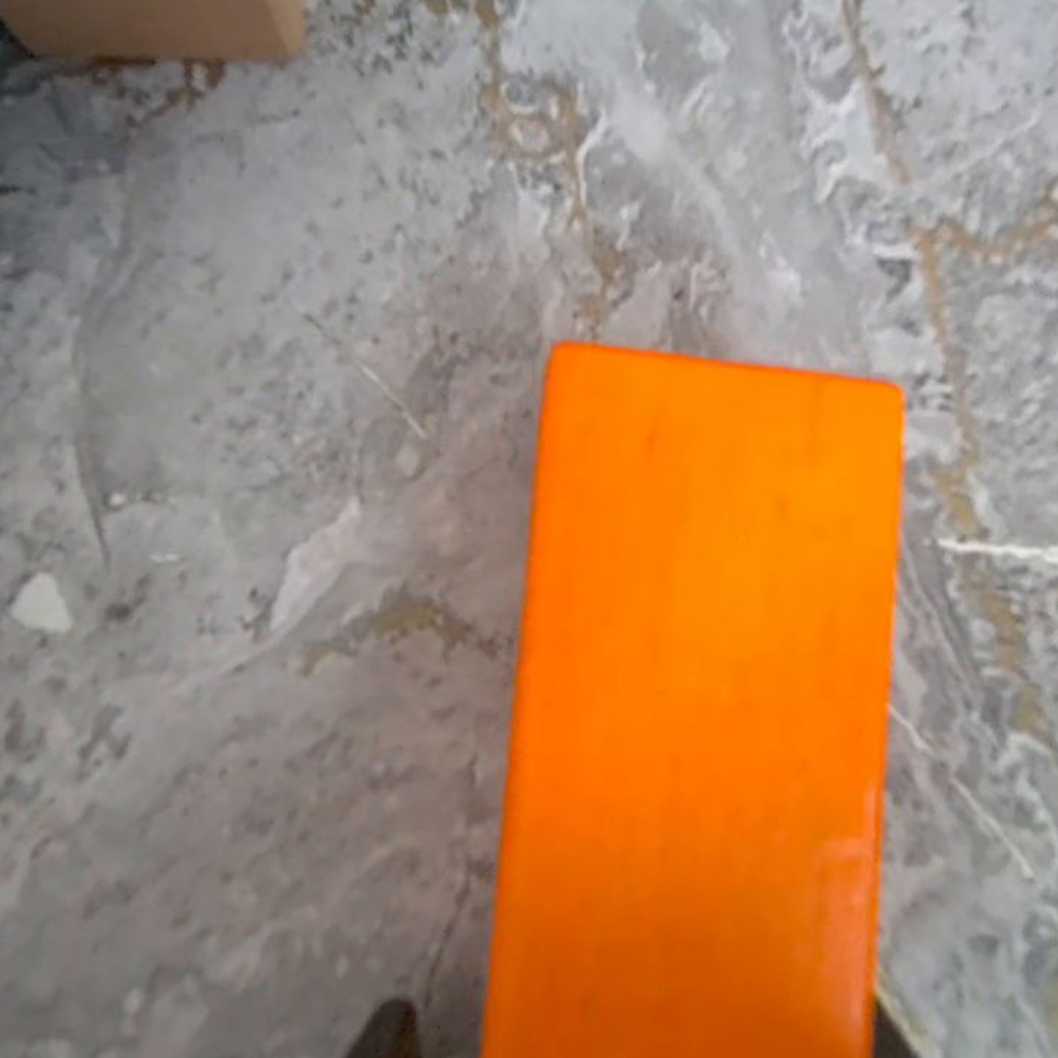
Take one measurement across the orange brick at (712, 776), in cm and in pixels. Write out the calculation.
Actual size ≈ 3.0 cm
Opposite edges: (507, 761), (885, 790)
Size in pixels = sqrt((885 - 507)^2 + (790 - 761)^2) = 379 px
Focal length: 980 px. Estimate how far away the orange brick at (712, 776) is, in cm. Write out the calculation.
Depth = focal length * actual size / size in pixels = 980 * 3.0 / 379 = 7.8 cm
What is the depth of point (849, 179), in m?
0.112
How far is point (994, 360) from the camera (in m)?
0.112
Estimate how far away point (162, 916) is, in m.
0.096
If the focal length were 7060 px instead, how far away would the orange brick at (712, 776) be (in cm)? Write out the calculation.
Depth = focal length * actual size / size in pixels = 7060 * 3.0 / 379 = 55.9 cm
